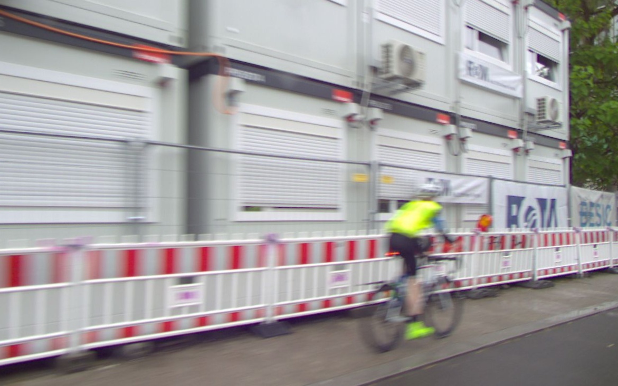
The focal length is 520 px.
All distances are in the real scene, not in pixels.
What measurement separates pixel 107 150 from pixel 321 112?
115 inches

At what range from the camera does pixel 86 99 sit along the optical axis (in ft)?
15.5

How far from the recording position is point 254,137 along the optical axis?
6076 millimetres

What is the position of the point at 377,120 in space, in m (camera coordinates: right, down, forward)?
(0.96, -1.00, 7.63)

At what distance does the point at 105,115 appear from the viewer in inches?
191

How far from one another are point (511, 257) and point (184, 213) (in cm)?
634

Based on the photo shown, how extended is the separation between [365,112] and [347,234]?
5.40ft

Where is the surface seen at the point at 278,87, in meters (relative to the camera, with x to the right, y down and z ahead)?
(-0.38, -1.23, 6.34)

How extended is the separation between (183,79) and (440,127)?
14.8ft

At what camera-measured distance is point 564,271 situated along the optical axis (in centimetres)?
1130

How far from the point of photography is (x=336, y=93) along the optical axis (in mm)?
6930

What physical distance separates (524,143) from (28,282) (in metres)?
9.23

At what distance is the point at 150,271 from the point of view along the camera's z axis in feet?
15.9

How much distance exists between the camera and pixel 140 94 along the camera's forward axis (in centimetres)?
507

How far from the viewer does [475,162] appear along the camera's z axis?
9.51 m

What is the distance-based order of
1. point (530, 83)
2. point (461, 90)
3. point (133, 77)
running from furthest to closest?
point (530, 83) → point (461, 90) → point (133, 77)

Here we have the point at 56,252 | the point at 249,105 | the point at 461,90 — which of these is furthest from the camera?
the point at 461,90

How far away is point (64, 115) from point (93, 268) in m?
1.35

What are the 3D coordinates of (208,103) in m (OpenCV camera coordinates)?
(-1.12, -0.95, 5.76)

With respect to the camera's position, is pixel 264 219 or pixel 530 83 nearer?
pixel 264 219

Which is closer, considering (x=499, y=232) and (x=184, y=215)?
(x=184, y=215)

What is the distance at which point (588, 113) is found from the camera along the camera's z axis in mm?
14471

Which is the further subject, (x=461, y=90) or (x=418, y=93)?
(x=461, y=90)
